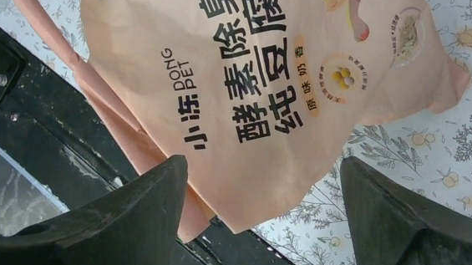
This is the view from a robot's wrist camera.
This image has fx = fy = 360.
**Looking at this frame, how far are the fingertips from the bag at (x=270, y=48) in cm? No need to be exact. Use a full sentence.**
Measured at the fingertips, my distance to the bag is 9 cm.

